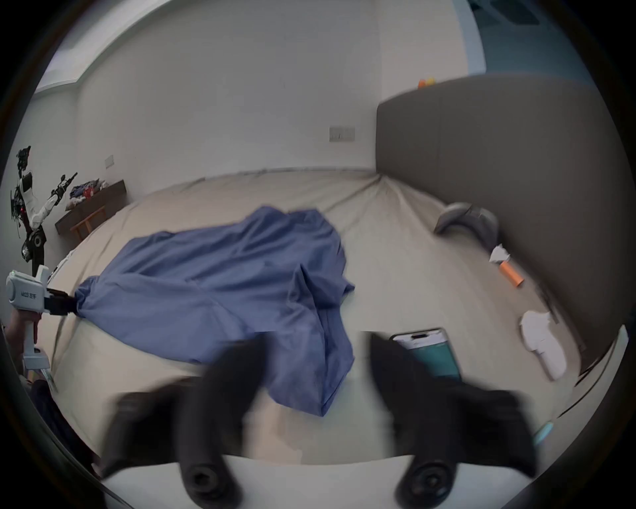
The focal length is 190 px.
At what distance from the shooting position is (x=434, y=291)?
0.835ft

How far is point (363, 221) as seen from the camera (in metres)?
0.462

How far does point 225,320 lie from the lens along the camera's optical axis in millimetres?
194

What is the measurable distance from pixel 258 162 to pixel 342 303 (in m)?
1.263

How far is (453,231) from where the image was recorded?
41.7 centimetres

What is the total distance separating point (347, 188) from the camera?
722 millimetres

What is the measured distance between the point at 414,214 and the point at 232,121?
127.8cm

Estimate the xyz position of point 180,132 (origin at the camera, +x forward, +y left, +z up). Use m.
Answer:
(0.952, 1.028, 0.914)

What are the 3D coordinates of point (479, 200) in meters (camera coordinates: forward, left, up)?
(0.385, -0.453, 0.151)

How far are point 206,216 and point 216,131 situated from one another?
937 millimetres

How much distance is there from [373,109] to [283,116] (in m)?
0.616

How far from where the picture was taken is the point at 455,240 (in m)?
0.380

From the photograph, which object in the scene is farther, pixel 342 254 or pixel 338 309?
pixel 342 254

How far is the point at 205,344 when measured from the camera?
6.52 inches

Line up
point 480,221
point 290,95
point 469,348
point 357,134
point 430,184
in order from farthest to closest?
point 357,134 → point 290,95 → point 430,184 → point 480,221 → point 469,348

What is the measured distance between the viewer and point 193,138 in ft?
3.287

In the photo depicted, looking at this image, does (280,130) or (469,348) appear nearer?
(469,348)

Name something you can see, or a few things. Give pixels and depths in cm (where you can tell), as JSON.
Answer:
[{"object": "shirt", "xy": [220, 286], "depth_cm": 24.6}, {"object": "headboard", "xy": [499, 172]}]
